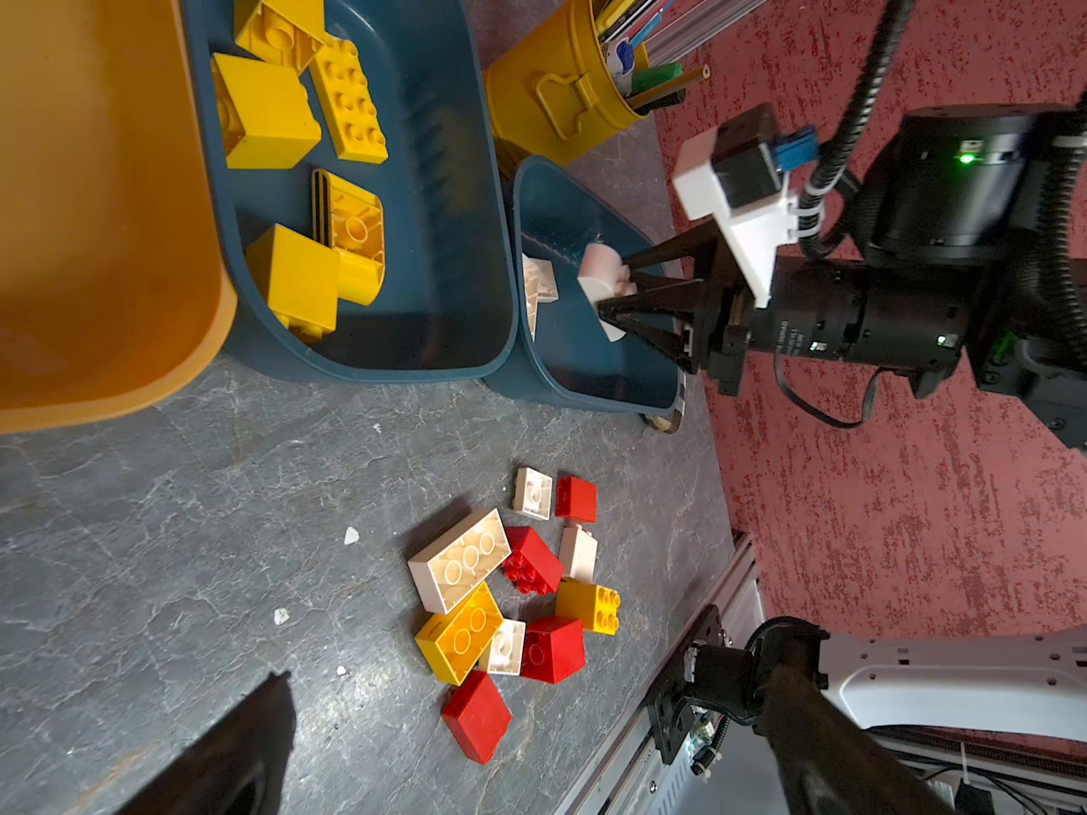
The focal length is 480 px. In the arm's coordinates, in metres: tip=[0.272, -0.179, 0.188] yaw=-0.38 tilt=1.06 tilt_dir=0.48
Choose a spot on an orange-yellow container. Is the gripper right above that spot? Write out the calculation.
Orange-yellow container: pixel (557, 105)
Spot straight below the gripper: (207, 626)
Gap right in the image ≈ 0.150 m
Gap up in the image ≈ 0.325 m
Image right, in the arm's axes = (cos(yaw), sin(yaw)) = (cos(-0.38), sin(-0.38)) = (0.929, -0.371)
Image up, in the arm's axes = (-sin(yaw), cos(yaw)) = (0.371, 0.929)
Move = gap right * image right + gap up * image up = 0.150 * (0.929, -0.371) + 0.325 * (0.371, 0.929) = (0.260, 0.246) m
Target = tip + move = (0.272, -0.179) + (0.260, 0.246) = (0.532, 0.067) m
Length of the move = sqrt(0.260^2 + 0.246^2) = 0.358 m
Lined up (within 0.02 m)? 0.358 >= 0.02, so no
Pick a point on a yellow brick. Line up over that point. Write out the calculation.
Yellow brick: pixel (452, 639)
Spot straight below the gripper: (207, 626)
Gap right in the image ≈ 0.123 m
Gap up in the image ≈ -0.016 m
Image right, in the arm's axes = (cos(yaw), sin(yaw)) = (cos(-0.38), sin(-0.38)) = (0.929, -0.371)
Image up, in the arm's axes = (-sin(yaw), cos(yaw)) = (0.371, 0.929)
Move = gap right * image right + gap up * image up = 0.123 * (0.929, -0.371) + (-0.016) * (0.371, 0.929) = (0.108, -0.060) m
Target = tip + move = (0.272, -0.179) + (0.108, -0.060) = (0.380, -0.239) m
Length of the move = sqrt(0.108^2 + (-0.060)^2) = 0.124 m
Lined up to begin with (within 0.02 m)? 0.124 >= 0.02, so no
